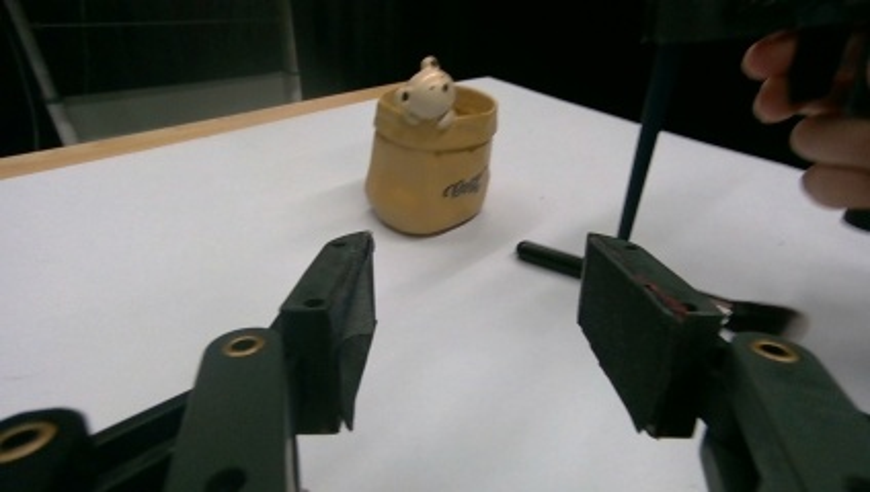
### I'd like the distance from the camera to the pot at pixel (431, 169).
~0.262 m.

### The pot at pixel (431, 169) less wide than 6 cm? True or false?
False.

